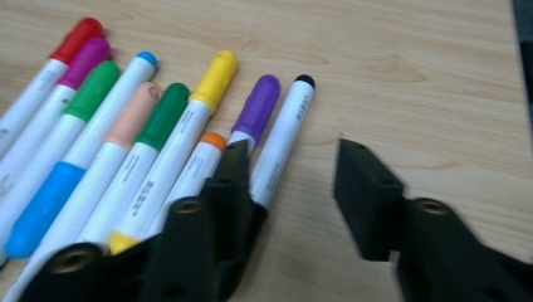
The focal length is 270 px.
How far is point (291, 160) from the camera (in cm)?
15.9
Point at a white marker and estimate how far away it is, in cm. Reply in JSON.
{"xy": [147, 201], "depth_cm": 13.4}
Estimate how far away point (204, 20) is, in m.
0.218
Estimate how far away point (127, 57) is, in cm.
20.1
